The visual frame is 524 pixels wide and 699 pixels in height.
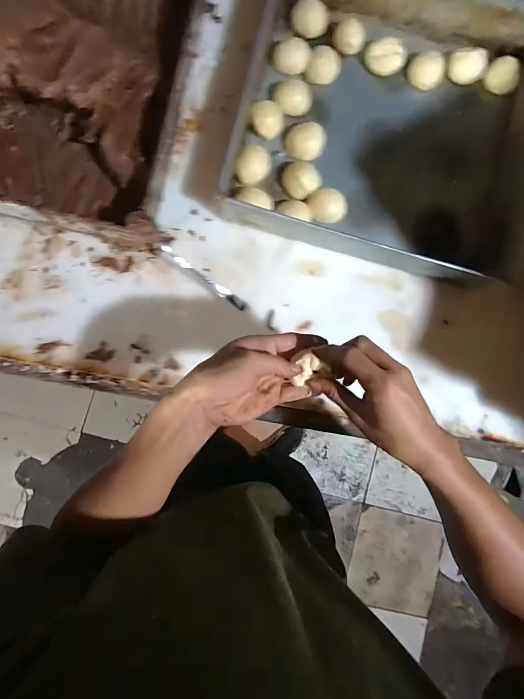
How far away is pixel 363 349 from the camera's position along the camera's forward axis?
11.72 inches

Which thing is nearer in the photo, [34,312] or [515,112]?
[34,312]

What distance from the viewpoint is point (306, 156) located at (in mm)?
513

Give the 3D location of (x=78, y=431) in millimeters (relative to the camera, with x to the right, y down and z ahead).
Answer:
(-710, 318, 1284)

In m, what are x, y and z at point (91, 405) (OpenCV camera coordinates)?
(-0.664, 0.219, 1.291)

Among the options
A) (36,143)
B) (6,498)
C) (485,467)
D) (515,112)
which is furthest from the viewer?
(485,467)

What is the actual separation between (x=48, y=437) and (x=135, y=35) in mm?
1267

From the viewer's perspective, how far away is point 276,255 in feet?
1.586

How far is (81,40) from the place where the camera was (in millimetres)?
375

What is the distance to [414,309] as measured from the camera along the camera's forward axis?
0.502 meters

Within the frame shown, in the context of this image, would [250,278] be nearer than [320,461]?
Yes

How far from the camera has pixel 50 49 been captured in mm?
378

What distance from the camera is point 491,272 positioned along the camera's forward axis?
0.512 metres

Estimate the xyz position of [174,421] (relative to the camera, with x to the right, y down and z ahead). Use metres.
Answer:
(-0.077, 0.063, 0.292)

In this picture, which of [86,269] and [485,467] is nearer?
[86,269]

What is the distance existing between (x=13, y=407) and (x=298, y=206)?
4.242 ft

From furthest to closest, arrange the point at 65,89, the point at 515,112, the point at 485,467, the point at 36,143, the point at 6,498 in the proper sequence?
the point at 485,467 > the point at 6,498 > the point at 515,112 > the point at 36,143 > the point at 65,89

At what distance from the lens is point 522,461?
0.517 metres

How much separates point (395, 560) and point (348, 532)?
211mm

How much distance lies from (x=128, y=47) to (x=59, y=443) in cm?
125.9

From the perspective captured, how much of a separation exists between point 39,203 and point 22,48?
16.5 centimetres

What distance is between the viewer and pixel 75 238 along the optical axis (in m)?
0.467

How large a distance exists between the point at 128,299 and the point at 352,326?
1.075ft
